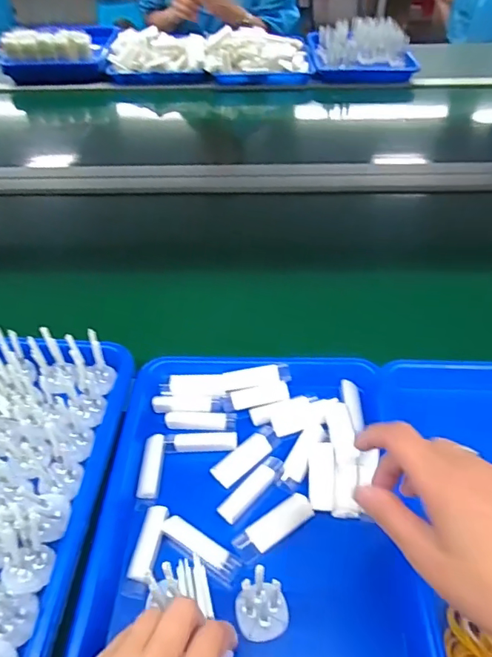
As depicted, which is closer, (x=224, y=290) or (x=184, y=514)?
(x=184, y=514)

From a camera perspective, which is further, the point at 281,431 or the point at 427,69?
the point at 427,69

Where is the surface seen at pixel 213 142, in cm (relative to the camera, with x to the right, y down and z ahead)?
(-11.5, -66.4, 171.0)

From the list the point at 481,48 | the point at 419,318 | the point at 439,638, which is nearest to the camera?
the point at 439,638

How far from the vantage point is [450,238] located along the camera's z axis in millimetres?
1929

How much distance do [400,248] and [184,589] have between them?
189.5 cm

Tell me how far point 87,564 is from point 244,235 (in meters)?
1.744

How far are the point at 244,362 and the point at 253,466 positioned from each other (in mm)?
108

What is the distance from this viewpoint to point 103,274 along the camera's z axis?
6.473 ft

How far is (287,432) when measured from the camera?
1.472ft

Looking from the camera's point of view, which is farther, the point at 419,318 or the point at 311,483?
the point at 419,318

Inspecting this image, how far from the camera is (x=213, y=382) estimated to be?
48.6cm

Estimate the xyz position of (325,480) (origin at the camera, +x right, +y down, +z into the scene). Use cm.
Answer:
(6.9, 13.1, 41.2)

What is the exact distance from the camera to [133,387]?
1.545 feet

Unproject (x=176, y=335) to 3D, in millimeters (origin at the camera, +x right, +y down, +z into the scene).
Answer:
(-299, 30, 2060)

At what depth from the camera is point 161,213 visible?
1884 mm

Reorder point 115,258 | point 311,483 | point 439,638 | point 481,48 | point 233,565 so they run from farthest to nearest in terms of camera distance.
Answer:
1. point 481,48
2. point 115,258
3. point 311,483
4. point 233,565
5. point 439,638

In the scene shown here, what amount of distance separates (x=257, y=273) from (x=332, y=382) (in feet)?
5.354

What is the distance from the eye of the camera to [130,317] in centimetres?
204.6

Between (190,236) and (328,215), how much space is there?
1.909ft

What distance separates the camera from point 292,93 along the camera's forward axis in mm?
1225

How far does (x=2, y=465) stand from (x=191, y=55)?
1.093 metres

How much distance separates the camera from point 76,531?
36.7 cm
